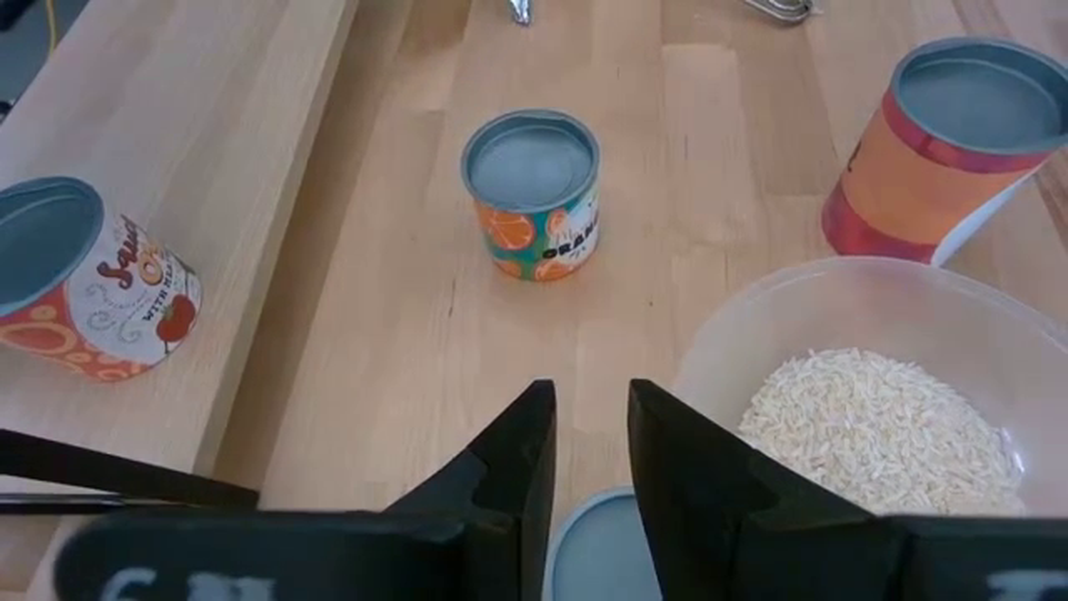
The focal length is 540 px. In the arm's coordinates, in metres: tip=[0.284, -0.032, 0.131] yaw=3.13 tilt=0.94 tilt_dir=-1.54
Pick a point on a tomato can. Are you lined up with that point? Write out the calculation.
Tomato can: at (965, 131)
Going straight down, the gripper lands at: (587, 517)
Error right in the picture ≈ 0.154 m
Error up in the picture ≈ 0.126 m
Picture right, in the arm's axes = (cos(yaw), sin(yaw)) = (cos(3.13), sin(3.13)) = (-1.000, 0.012)
Picture up, in the arm's axes = (-sin(yaw), cos(yaw)) = (-0.012, -1.000)
Move = error right · picture right + error up · picture up = 0.154 · (-1.000, 0.012) + 0.126 · (-0.012, -1.000) = (-0.156, -0.124) m
Goal = tip + move = (0.284, -0.032) + (-0.156, -0.124) = (0.128, -0.156) m
Length of the move = √((-0.156)² + (-0.124)²) = 0.199 m
Lined up (within 0.02 m)? 0.199 ≥ 0.02, so no
